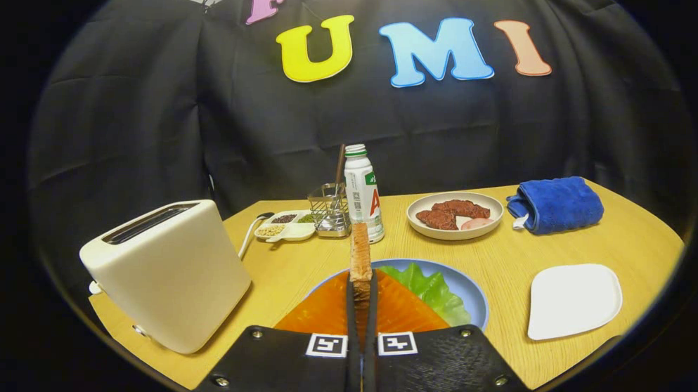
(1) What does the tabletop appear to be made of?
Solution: The tabletop appears to be made of light-coloured wood.
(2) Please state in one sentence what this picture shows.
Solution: The picture shows a gripper holding a slice of bread above a wooden table set with food, dishes and a white toaster.
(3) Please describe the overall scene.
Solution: A table stands before a black cloth backdrop decorated with large colourful letters. On it are a white toaster, a bottle, several dishes of food and a folded blue cloth. In the foreground, a black gripper with square printed markers holds a piece of bread near a plate with green leaves.
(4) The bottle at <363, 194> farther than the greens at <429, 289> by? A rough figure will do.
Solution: 17 centimetres farther.
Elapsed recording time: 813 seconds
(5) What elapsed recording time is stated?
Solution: The stated elapsed recording time is 813 seconds.
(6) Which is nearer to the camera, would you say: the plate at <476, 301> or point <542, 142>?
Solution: Going with the plate at <476, 301>.
